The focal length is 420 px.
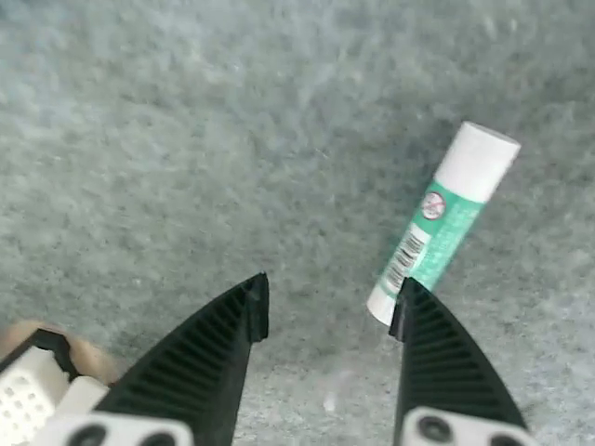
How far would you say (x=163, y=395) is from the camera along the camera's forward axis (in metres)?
0.084

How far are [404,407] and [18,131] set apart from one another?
0.165 m

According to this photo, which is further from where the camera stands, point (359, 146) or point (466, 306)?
point (466, 306)

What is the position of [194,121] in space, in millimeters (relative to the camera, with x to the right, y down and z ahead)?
(-41, -38, 155)

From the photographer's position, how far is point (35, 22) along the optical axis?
14.2cm

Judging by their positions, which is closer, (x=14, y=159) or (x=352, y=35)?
(x=352, y=35)

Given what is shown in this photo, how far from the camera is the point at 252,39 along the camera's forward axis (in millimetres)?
142

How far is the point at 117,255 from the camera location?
7.10 inches

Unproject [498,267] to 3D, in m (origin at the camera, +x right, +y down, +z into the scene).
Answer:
(0.081, 0.018, 0.177)

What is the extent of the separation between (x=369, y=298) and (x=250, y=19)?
0.390 ft

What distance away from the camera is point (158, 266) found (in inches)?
7.17

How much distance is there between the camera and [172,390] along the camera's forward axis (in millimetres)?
86

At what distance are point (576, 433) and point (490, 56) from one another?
0.658 feet

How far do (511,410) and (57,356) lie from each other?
206 millimetres

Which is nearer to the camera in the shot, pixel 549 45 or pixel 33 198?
pixel 549 45

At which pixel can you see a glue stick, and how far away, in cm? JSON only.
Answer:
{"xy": [444, 223], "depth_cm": 15.2}

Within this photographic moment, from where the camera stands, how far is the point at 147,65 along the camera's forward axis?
14.7cm

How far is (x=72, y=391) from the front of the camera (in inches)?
7.82
